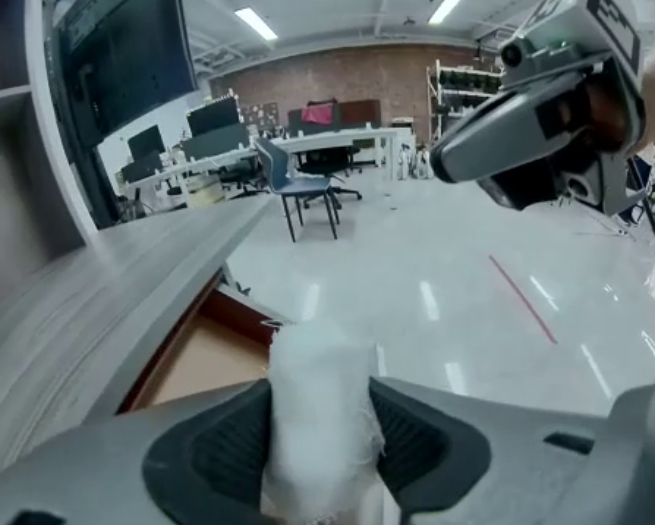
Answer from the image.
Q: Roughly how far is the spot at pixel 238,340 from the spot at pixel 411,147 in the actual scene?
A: 3.79 metres.
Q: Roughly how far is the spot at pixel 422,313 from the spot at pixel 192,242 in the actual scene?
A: 1.10 metres.
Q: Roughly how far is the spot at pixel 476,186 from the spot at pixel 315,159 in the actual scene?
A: 2.27 metres.
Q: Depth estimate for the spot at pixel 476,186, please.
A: 2.74 metres.
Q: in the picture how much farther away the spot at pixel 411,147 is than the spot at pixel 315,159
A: 0.92 metres.
